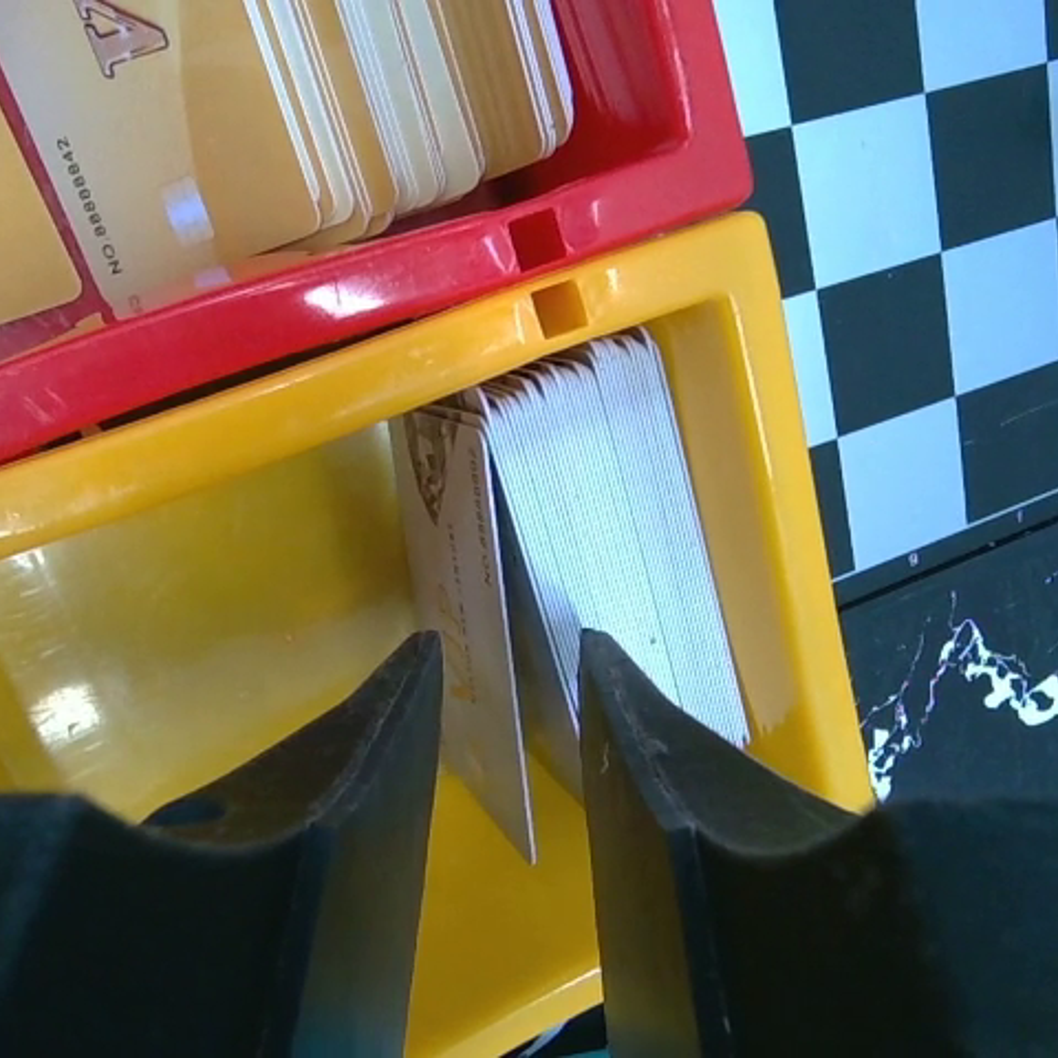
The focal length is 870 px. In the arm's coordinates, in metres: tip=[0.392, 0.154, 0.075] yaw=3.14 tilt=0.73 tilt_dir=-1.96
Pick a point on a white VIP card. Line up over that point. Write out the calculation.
White VIP card: pixel (439, 441)
Going straight down, the gripper lands at: (495, 639)
Gap right in the picture ≈ -0.007 m
Gap up in the picture ≈ 0.035 m
Picture right, in the arm's axes = (cos(yaw), sin(yaw)) = (cos(3.14), sin(3.14)) = (-1.000, 0.002)
Picture up, in the arm's axes = (-sin(yaw), cos(yaw)) = (-0.002, -1.000)
Move = gap right × picture right + gap up × picture up = -0.007 × (-1.000, 0.002) + 0.035 × (-0.002, -1.000) = (0.007, -0.035) m
New position = tip + move = (0.392, 0.154) + (0.007, -0.035) = (0.399, 0.119) m
Distance to move = √(0.007² + (-0.035)²) = 0.036 m
Lined up already (within 0.02 m)? 0.036 ≥ 0.02, so no
